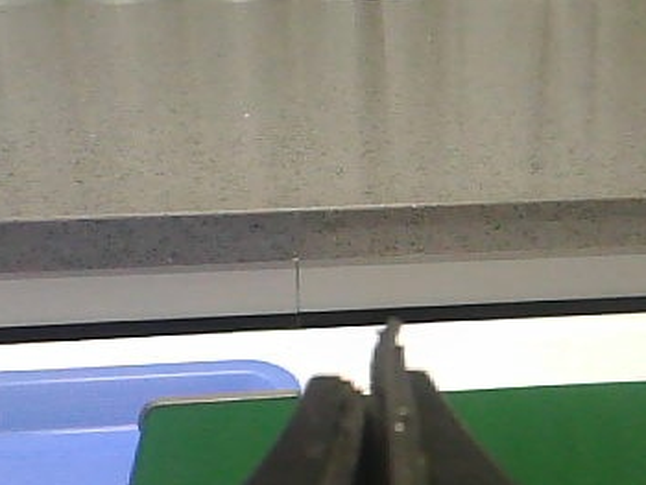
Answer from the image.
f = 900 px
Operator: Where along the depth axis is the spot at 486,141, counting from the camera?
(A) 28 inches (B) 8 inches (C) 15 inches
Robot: (A) 28 inches
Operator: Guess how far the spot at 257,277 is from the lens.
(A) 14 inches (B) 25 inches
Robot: (B) 25 inches
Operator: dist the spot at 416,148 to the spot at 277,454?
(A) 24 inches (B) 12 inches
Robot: (A) 24 inches
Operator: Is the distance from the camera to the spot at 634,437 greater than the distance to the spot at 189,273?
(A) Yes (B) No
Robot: (B) No
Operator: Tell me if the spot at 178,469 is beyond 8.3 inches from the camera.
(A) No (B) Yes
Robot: (B) Yes
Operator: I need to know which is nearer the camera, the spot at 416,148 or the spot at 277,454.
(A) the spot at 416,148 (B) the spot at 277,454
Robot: (B) the spot at 277,454
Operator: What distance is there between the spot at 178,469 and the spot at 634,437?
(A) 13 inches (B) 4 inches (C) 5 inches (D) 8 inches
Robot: (D) 8 inches
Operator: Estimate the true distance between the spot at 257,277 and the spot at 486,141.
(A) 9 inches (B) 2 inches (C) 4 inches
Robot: (A) 9 inches
